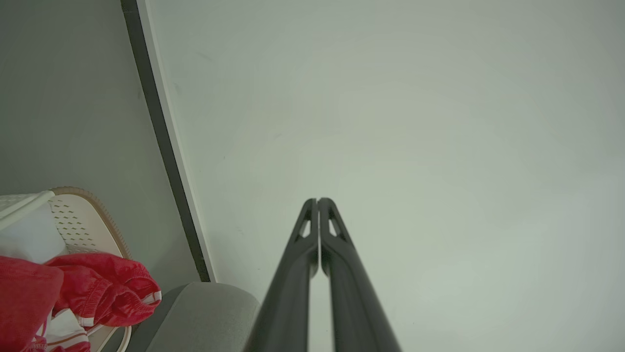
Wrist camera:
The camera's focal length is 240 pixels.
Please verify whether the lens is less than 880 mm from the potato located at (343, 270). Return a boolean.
No potato visible.
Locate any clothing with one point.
(98, 288)
